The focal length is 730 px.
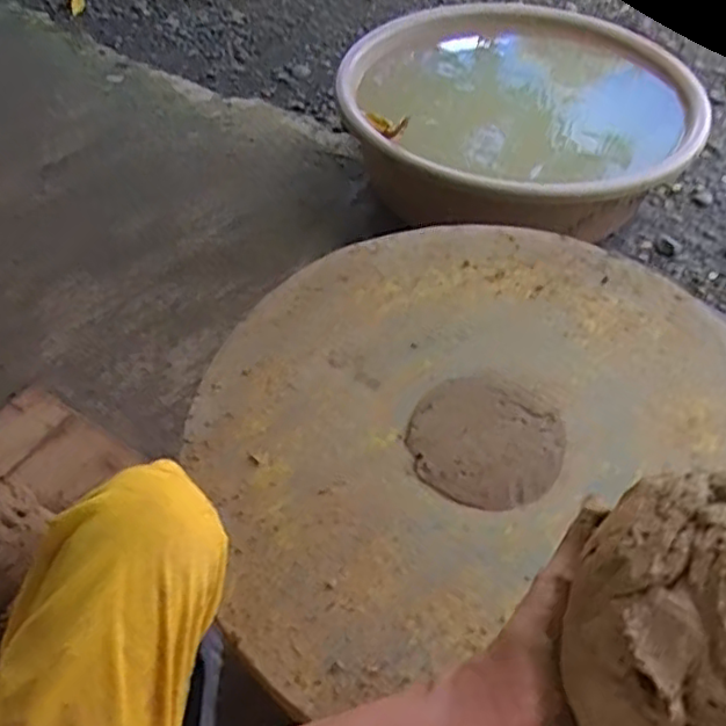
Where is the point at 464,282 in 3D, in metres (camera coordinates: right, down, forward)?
(0.094, -0.075, 0.684)

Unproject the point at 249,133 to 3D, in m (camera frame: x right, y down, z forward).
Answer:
(-0.228, -0.461, 1.462)

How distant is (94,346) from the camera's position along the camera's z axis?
111.1 centimetres

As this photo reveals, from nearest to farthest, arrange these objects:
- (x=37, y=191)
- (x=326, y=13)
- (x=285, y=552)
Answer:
(x=285, y=552), (x=37, y=191), (x=326, y=13)

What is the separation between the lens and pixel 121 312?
3.760 ft

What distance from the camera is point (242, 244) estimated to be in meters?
1.227

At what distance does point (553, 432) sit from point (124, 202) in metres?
0.956

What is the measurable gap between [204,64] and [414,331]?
1314 millimetres

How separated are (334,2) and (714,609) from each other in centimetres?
187.4

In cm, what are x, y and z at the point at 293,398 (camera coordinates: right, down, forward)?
(-5.8, 2.9, 61.2)

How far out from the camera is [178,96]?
1.588m

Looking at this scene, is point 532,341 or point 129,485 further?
point 532,341

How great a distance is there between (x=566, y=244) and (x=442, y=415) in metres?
0.232

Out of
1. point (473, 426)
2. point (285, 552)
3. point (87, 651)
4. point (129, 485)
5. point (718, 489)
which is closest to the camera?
point (718, 489)

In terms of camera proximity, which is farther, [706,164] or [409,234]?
[706,164]

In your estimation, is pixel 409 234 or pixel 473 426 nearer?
pixel 473 426

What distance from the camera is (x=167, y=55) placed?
172.9 cm

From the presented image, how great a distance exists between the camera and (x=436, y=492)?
1.826 feet

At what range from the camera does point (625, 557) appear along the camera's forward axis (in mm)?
292

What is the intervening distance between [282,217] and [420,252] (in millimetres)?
613

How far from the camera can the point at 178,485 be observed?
458 mm

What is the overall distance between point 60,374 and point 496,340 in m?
0.720

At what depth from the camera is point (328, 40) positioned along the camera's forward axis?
1.746m
